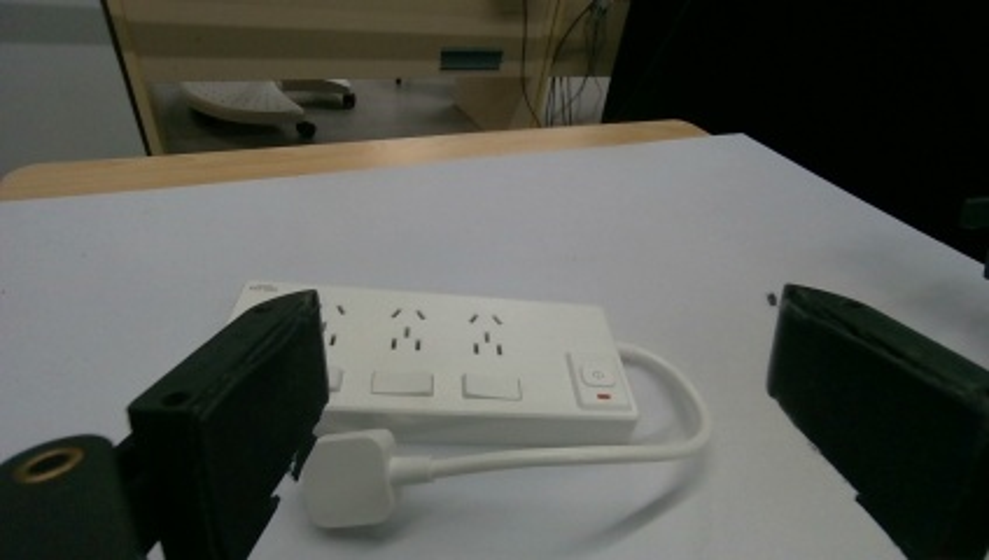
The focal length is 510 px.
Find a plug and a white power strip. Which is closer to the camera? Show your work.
Plug: pixel (355, 474), depth ≈ 20.3 cm
White power strip: pixel (458, 369), depth ≈ 26.1 cm
Depths: 20.3 < 26.1
Answer: plug
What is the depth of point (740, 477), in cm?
26.7
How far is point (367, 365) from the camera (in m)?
0.254
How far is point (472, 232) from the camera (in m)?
0.407
